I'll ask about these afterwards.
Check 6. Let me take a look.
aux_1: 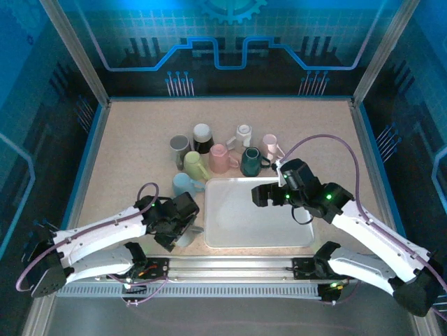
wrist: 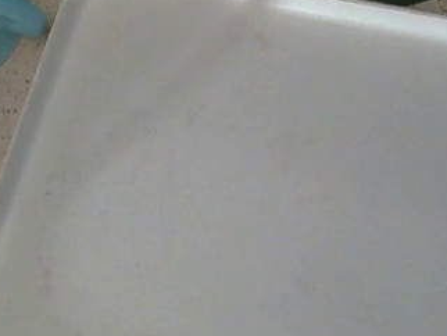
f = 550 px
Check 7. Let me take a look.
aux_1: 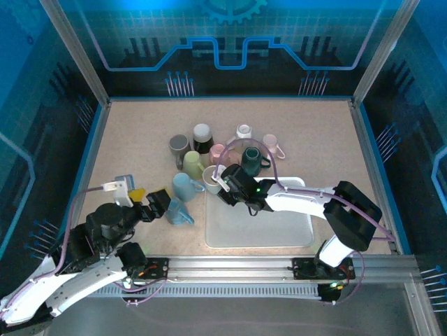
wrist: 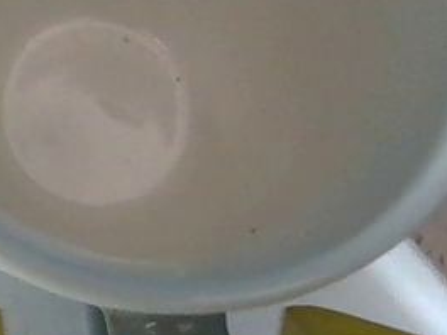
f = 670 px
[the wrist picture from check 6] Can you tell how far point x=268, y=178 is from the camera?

~26.8 cm.

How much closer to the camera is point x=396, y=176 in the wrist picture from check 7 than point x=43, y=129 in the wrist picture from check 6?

24.8 cm.

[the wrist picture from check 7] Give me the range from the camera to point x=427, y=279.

~17.8 cm.

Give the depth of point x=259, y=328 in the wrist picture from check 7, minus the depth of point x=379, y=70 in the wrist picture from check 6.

-8.8 cm.

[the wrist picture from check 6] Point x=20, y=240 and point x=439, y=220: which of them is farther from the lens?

Point x=20, y=240.

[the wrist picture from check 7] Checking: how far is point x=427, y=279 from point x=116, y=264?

~12.9 cm.

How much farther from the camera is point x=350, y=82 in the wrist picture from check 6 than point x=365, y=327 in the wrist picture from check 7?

17.4 cm.

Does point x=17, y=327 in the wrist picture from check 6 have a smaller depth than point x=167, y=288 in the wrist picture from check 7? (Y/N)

N.

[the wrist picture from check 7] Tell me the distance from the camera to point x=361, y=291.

~17.8 cm.

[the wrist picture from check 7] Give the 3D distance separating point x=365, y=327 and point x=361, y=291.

~9.3 cm.

